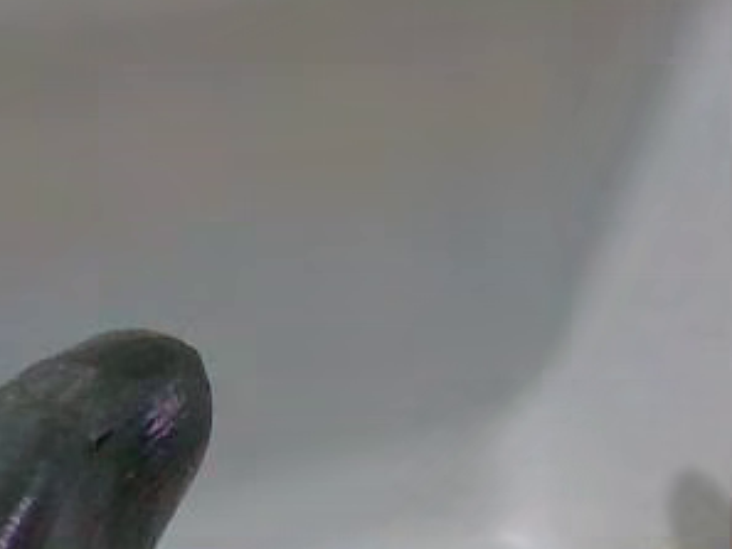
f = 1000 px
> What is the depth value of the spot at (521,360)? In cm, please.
24.4 centimetres
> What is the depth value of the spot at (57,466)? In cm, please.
7.2 centimetres
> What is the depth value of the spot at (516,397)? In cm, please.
25.3 centimetres
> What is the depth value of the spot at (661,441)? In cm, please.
21.8 centimetres
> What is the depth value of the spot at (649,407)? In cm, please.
21.9 centimetres
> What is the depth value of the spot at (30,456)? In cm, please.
7.1 centimetres
